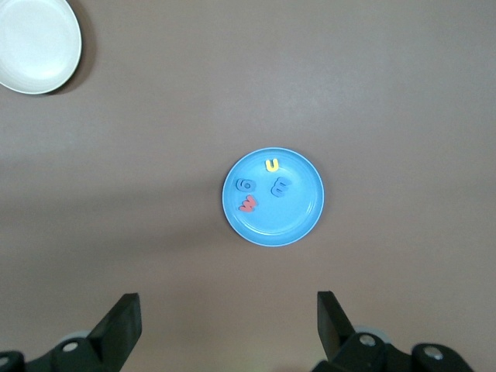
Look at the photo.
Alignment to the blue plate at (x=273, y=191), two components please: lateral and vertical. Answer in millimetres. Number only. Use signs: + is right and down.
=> 61, 0
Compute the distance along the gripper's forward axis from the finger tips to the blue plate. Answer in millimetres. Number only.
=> 435
